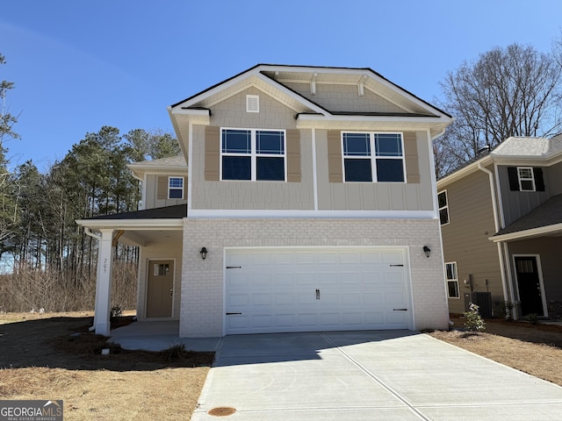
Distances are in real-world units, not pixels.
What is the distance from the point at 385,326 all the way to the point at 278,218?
4.06m

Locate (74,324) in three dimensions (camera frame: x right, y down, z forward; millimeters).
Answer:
(-6784, 3759, 13039)

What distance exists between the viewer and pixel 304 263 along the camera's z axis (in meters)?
10.6

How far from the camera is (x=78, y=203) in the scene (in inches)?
1027

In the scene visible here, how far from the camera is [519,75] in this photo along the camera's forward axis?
81.0 ft

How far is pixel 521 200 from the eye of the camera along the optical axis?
13984 millimetres

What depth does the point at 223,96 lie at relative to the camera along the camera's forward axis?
429 inches

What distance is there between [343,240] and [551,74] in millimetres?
21934

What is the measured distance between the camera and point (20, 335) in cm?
1093

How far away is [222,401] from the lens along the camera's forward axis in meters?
4.98

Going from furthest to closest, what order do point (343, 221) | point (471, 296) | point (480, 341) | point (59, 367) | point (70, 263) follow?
1. point (70, 263)
2. point (471, 296)
3. point (343, 221)
4. point (480, 341)
5. point (59, 367)

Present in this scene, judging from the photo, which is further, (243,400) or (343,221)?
(343,221)

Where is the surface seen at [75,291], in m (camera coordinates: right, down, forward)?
(-10.69, 4.22, 20.64)

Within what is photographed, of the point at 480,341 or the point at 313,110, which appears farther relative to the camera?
the point at 313,110

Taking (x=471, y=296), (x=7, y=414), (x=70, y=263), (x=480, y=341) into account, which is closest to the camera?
(x=7, y=414)

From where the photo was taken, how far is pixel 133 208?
89.0 ft

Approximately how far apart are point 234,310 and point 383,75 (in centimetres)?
785

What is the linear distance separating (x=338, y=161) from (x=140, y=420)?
828cm

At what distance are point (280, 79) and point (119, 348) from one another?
27.6 ft

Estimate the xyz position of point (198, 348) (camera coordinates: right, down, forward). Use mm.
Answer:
(-1740, 2901, 8336)

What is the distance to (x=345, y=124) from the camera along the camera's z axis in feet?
36.4

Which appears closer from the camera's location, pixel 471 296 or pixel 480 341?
pixel 480 341

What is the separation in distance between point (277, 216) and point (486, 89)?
70.5 ft
